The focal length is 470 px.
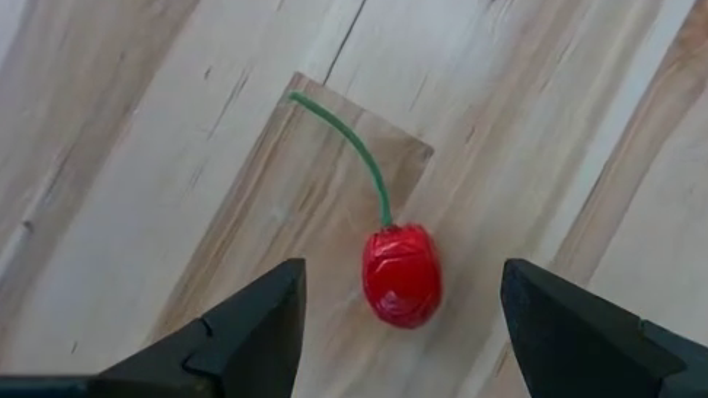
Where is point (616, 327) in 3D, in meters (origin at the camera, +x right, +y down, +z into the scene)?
(0.040, 0.020, 0.070)

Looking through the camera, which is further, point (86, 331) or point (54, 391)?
point (86, 331)

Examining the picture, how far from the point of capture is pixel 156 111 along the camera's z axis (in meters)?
0.13

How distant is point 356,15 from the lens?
12.9cm

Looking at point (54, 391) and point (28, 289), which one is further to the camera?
point (28, 289)

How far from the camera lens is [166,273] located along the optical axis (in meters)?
0.13

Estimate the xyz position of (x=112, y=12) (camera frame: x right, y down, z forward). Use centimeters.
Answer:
(-6.4, -5.0, 12.8)

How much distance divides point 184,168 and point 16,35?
0.06 metres

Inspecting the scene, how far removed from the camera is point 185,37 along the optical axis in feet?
0.42

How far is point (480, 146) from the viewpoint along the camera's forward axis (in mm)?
130

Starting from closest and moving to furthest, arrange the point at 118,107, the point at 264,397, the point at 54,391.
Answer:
the point at 54,391
the point at 264,397
the point at 118,107

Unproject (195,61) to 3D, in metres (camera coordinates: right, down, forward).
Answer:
(-0.042, -0.037, 0.129)

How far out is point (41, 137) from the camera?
12.8 centimetres

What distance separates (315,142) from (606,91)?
0.274 ft

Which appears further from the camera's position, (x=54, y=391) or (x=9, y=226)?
(x=9, y=226)

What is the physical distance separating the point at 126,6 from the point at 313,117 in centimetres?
5.8

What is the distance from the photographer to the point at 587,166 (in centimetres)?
13.1

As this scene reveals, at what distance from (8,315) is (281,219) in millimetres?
78

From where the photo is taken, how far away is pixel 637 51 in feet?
0.43

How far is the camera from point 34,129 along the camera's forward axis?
12.8 cm

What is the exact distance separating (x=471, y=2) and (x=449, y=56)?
1.6 cm

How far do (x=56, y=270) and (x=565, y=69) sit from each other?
15.1 cm

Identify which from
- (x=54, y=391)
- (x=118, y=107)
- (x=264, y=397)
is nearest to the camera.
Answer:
(x=54, y=391)
